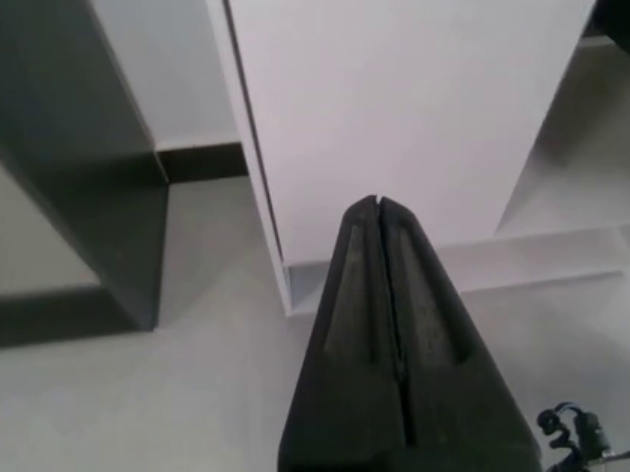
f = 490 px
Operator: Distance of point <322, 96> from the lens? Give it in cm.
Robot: 29.8 cm
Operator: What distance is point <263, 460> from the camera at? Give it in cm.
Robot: 47.2 cm
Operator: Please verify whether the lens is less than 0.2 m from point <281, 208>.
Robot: No
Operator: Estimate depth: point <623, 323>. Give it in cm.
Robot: 53.4 cm
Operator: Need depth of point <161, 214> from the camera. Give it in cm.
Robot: 62.6 cm
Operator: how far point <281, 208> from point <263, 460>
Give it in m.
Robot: 0.255 m
